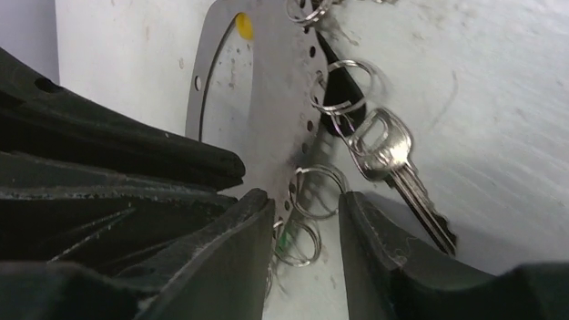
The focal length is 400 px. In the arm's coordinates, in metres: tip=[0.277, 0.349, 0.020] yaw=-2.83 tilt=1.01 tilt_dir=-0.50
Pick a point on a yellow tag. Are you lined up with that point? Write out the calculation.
Yellow tag: pixel (243, 21)
Spot straight below the gripper: (333, 189)
Offset right in the picture ≈ -0.062 m
Offset up in the picture ≈ 0.069 m
Picture right, in the arm's axes = (cos(yaw), sin(yaw)) = (cos(-2.83), sin(-2.83)) = (-0.952, -0.307)
Picture up, in the arm's axes = (-sin(yaw), cos(yaw)) = (0.307, -0.952)
Move = offset right × picture right + offset up × picture up = -0.062 × (-0.952, -0.307) + 0.069 × (0.307, -0.952) = (0.080, -0.047) m
Target = tip + move = (0.277, 0.349) + (0.080, -0.047) = (0.357, 0.302) m
Distance to move = √(0.080² + (-0.047)²) = 0.093 m
Lined up (within 0.02 m)? 0.093 ≥ 0.02, so no
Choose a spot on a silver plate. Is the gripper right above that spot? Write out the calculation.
Silver plate: pixel (289, 56)
Spot straight below the gripper: (333, 189)
Offset right in the picture ≈ -0.023 m
Offset up in the picture ≈ 0.053 m
Picture right, in the arm's axes = (cos(yaw), sin(yaw)) = (cos(-2.83), sin(-2.83)) = (-0.952, -0.307)
Picture up, in the arm's axes = (-sin(yaw), cos(yaw)) = (0.307, -0.952)
Move = offset right × picture right + offset up × picture up = -0.023 × (-0.952, -0.307) + 0.053 × (0.307, -0.952) = (0.038, -0.043) m
Target = tip + move = (0.277, 0.349) + (0.038, -0.043) = (0.315, 0.306) m
Distance to move = √(0.038² + (-0.043)²) = 0.057 m
Lined up (within 0.02 m)? 0.057 ≥ 0.02, so no
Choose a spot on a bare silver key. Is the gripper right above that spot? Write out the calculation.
Bare silver key: pixel (382, 158)
Spot straight below the gripper: (333, 189)
Offset right in the picture ≈ 0.024 m
Offset up in the picture ≈ 0.018 m
Picture right, in the arm's axes = (cos(yaw), sin(yaw)) = (cos(-2.83), sin(-2.83)) = (-0.952, -0.307)
Picture up, in the arm's axes = (-sin(yaw), cos(yaw)) = (0.307, -0.952)
Move = offset right × picture right + offset up × picture up = 0.024 × (-0.952, -0.307) + 0.018 × (0.307, -0.952) = (-0.017, -0.025) m
Target = tip + move = (0.277, 0.349) + (-0.017, -0.025) = (0.260, 0.324) m
Distance to move = √((-0.017)² + (-0.025)²) = 0.030 m
Lined up (within 0.02 m)? 0.030 ≥ 0.02, so no
